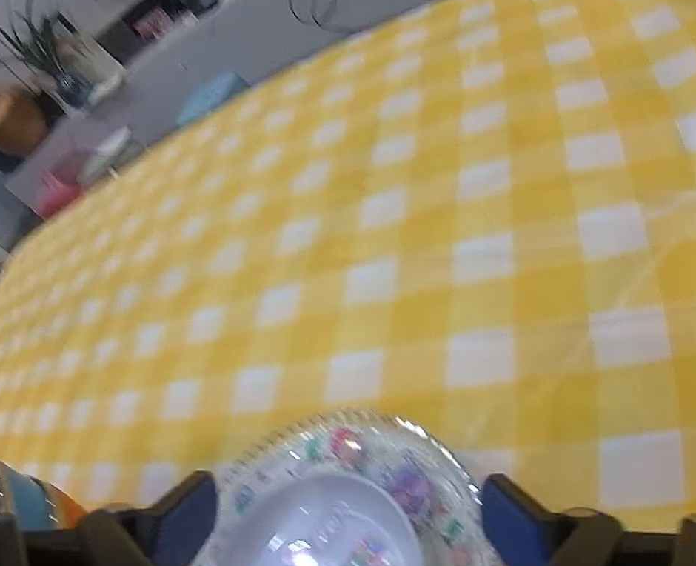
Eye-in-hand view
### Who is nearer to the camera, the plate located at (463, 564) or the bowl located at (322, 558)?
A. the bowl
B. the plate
B.

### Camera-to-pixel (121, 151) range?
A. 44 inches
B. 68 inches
B.

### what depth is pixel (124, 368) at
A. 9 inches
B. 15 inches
B.

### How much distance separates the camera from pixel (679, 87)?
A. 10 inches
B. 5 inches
A.

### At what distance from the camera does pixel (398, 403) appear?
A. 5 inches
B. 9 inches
B.

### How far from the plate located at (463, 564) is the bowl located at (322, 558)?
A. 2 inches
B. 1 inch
A.

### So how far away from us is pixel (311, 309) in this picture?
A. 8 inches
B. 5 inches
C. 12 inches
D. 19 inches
C.

